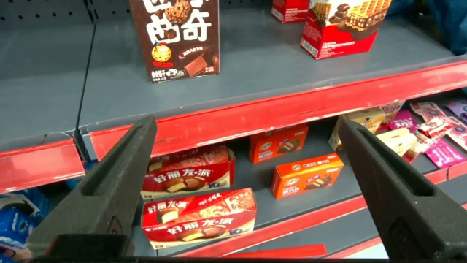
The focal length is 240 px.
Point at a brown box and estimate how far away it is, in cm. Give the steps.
Location: (176, 23)
Edge pixels: (139, 41), (218, 40)
Apparent span = √((218 - 139)² + (41 - 40)²) = 79 px
Physical span ≈ 8.9 cm
Distance from the camera = focal length × physical span / apparent span = 240 × 8.9 / 79 = 27.0 cm
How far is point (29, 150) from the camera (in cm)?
23.1
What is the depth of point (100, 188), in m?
0.081
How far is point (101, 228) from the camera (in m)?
0.070
